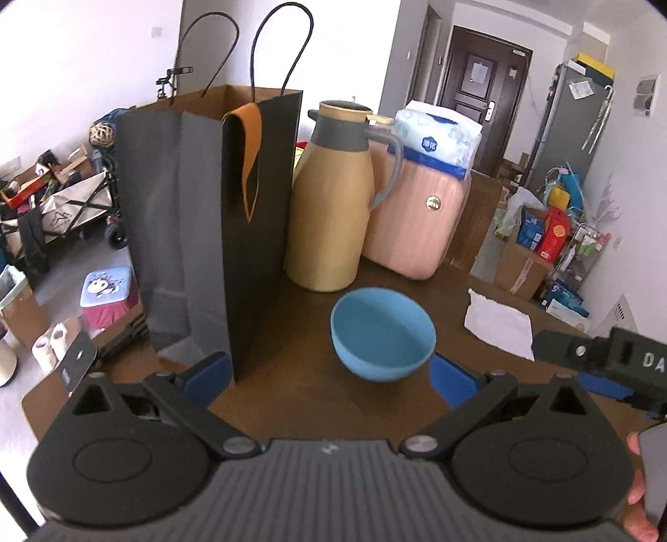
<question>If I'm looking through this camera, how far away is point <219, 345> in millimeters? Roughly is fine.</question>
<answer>342 mm.</answer>
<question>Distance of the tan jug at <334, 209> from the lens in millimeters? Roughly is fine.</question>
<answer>469 mm.</answer>
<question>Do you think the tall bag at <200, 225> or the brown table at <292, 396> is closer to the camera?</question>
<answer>The tall bag.</answer>
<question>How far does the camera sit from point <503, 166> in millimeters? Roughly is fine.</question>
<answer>3975 mm.</answer>
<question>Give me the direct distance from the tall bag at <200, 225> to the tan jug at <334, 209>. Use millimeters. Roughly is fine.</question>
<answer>255 mm.</answer>
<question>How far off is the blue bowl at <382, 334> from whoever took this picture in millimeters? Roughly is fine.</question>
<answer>488 mm.</answer>
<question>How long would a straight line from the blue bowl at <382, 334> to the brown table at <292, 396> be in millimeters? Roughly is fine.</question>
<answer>177 mm.</answer>
